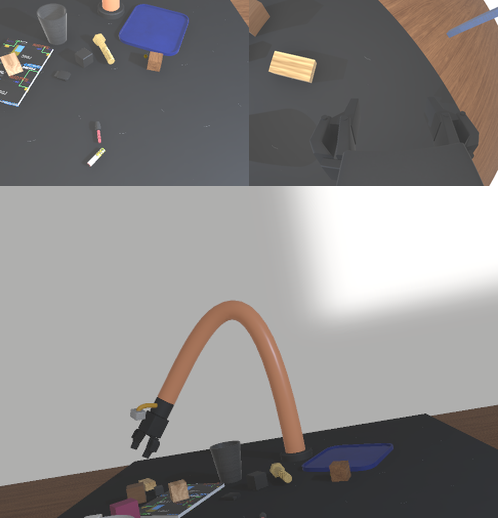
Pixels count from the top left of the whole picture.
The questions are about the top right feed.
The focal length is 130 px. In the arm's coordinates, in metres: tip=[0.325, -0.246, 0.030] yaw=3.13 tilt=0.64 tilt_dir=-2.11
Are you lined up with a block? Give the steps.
Block: pixel (293, 66)
Going straight down, the gripper lands at: (369, 103)
Error right in the image ≈ -0.108 m
Error up in the image ≈ 0.048 m
Image right, in the arm's axes = (cos(yaw), sin(yaw)) = (cos(3.13), sin(3.13)) = (-1.000, 0.012)
Image up, in the arm's axes = (-sin(yaw), cos(yaw)) = (-0.012, -1.000)
Move = error right × image right + error up × image up = -0.108 × (-1.000, 0.012) + 0.048 × (-0.012, -1.000) = (0.107, -0.049) m
Goal = tip + move = (0.325, -0.246) + (0.107, -0.049) = (0.432, -0.295) m
Distance to move = √(0.107² + (-0.049)²) = 0.118 m
Lined up (within 0.02 m)? 0.118 ≥ 0.02, so no
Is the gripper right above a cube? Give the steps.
Cube: pixel (256, 16)
Going straight down, the gripper lands at: (369, 103)
Error right in the image ≈ -0.183 m
Error up in the image ≈ 0.124 m
Image right, in the arm's axes = (cos(yaw), sin(yaw)) = (cos(3.13), sin(3.13)) = (-1.000, 0.012)
Image up, in the arm's axes = (-sin(yaw), cos(yaw)) = (-0.012, -1.000)
Move = error right × image right + error up × image up = -0.183 × (-1.000, 0.012) + 0.124 × (-0.012, -1.000) = (0.182, -0.126) m
Goal = tip + move = (0.325, -0.246) + (0.182, -0.126) = (0.507, -0.372) m
Distance to move = √(0.182² + (-0.126)²) = 0.221 m
Lined up (within 0.02 m)? 0.221 ≥ 0.02, so no
